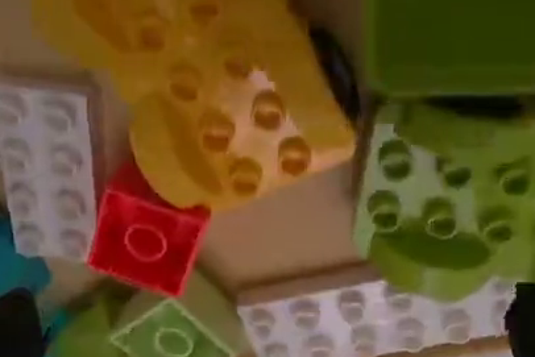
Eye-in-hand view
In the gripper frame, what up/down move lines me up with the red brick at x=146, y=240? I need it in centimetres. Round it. 3cm down
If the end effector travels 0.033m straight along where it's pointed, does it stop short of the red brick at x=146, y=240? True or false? true
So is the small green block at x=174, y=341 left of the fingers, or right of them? left
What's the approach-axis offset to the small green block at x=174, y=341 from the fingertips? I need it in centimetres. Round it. approx. 6cm
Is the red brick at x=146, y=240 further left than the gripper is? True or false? true
